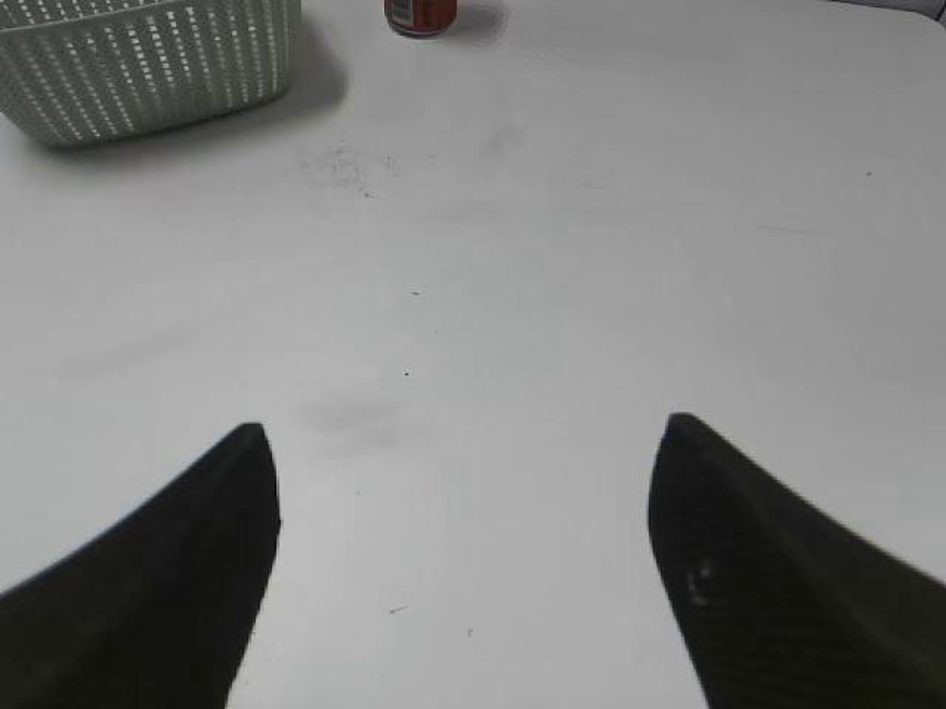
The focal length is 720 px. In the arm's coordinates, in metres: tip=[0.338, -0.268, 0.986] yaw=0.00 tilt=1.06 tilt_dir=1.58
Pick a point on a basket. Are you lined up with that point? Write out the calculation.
Basket: at (93, 70)
Where the gripper would land if lowered straight down: (472, 697)
Error right in the picture ≈ -0.204 m
Error up in the picture ≈ 0.309 m
Picture right, in the arm's axes = (cos(yaw), sin(yaw)) = (cos(0.00), sin(0.00)) = (1.000, 0.000)
Picture up, in the arm's axes = (-sin(yaw), cos(yaw)) = (0.000, 1.000)
Move = error right × picture right + error up × picture up = -0.204 × (1.000, 0.000) + 0.309 × (0.000, 1.000) = (-0.204, 0.309) m
Target = tip + move = (0.338, -0.268) + (-0.204, 0.309) = (0.134, 0.041) m
Length of the move = √((-0.204)² + 0.309²) = 0.370 m
Lined up (within 0.02 m)? 0.370 ≥ 0.02, so no
